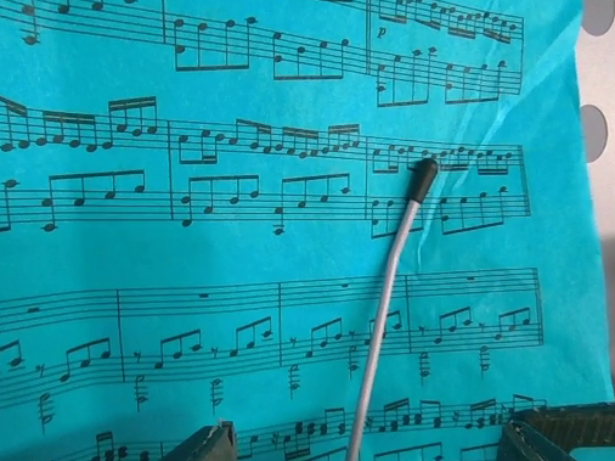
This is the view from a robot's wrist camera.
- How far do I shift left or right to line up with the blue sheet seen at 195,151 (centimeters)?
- 4.1 centimeters left
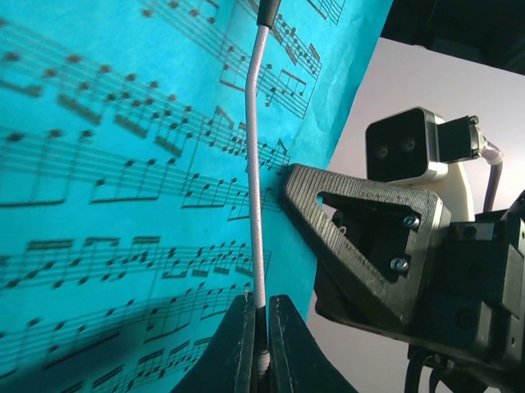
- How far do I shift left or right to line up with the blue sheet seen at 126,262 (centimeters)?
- 3.4 centimeters left
